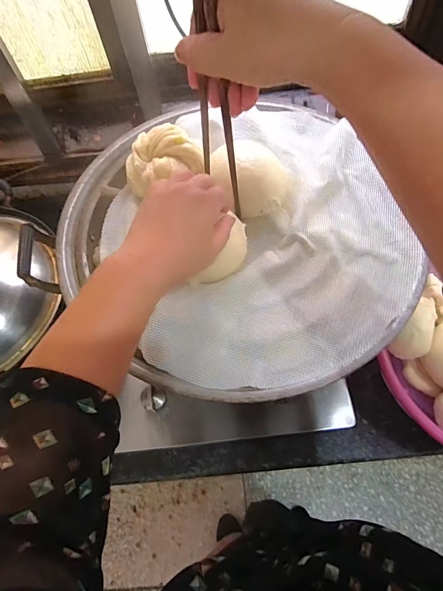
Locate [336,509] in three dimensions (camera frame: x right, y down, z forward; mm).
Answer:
(373, 694, 1151)

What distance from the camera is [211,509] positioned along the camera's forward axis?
115.7 centimetres

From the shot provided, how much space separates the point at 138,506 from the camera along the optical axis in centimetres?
118.1

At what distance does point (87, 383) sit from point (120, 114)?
64.3cm

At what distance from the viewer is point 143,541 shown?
44.45 inches

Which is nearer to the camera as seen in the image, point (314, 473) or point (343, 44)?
point (343, 44)

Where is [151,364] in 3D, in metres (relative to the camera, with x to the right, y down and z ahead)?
(-0.067, 0.066, 0.337)

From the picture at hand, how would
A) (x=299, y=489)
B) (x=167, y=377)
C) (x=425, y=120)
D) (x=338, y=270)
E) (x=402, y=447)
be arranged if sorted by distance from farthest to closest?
(x=299, y=489) > (x=402, y=447) > (x=338, y=270) > (x=167, y=377) > (x=425, y=120)

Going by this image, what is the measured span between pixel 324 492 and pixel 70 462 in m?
1.187

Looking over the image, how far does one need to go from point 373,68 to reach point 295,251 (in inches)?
8.86

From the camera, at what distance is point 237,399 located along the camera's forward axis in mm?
317

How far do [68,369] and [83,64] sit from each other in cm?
64.3

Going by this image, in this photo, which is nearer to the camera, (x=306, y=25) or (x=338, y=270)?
(x=306, y=25)

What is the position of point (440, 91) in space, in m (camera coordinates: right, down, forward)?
(0.105, -0.098, 0.170)

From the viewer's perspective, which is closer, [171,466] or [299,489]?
[171,466]

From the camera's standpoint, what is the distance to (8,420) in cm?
20.8

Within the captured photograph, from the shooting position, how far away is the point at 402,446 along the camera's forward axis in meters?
0.518

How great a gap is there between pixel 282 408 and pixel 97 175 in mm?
856

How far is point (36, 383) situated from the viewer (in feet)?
0.707

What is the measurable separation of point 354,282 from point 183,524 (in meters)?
1.103

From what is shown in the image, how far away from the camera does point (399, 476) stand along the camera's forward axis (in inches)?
46.33

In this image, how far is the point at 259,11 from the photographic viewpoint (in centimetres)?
18.7

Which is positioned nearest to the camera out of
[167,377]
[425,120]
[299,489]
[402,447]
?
[425,120]
